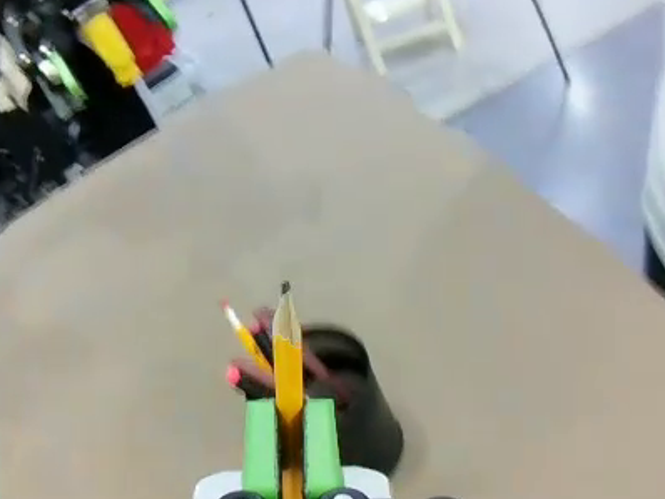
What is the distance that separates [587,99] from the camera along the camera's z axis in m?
2.24

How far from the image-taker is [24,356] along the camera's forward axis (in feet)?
2.06

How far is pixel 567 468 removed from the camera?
0.38 meters

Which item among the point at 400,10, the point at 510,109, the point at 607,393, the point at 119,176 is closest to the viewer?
the point at 607,393

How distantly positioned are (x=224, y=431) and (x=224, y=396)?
0.04 meters

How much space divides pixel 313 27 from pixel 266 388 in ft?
10.47

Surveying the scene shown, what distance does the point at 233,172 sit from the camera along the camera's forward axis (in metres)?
0.75

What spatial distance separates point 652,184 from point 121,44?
153.4 centimetres

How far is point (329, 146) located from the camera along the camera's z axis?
727 mm

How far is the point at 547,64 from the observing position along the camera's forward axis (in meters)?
2.48

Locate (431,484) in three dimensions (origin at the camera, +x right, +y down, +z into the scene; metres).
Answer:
(0.072, 0.164, 0.400)

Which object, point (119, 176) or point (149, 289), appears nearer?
point (149, 289)

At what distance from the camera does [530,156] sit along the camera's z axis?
2.10 metres

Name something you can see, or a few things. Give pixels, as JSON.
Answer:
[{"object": "pencil", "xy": [289, 371]}, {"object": "pen holder", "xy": [350, 396]}]

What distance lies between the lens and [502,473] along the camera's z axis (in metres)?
0.39

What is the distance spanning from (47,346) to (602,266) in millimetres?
580

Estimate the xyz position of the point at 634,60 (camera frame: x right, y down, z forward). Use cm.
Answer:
(131.2, -81.5, 231.7)

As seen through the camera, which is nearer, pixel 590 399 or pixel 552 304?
pixel 590 399
